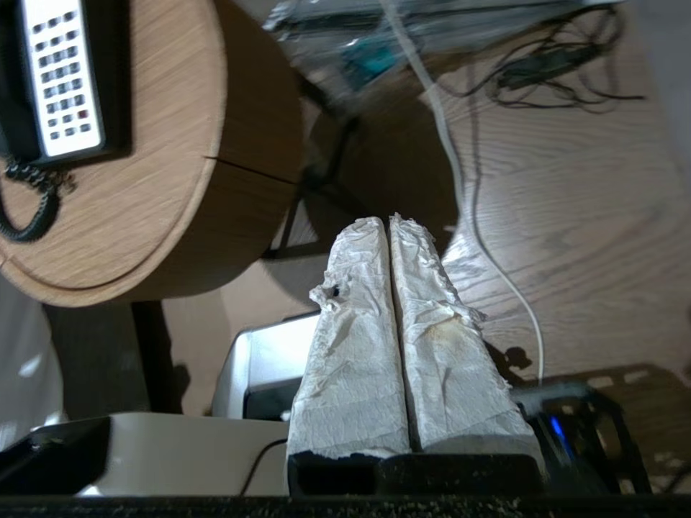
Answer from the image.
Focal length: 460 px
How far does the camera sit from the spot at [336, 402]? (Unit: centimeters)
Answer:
Estimated at 7.5 cm.
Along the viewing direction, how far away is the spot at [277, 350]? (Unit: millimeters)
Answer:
Looks like 774 mm.
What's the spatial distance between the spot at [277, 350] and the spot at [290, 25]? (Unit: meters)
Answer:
My estimate is 0.613 m.
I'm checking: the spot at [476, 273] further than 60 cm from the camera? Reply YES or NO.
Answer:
YES
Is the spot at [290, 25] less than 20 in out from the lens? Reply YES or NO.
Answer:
NO
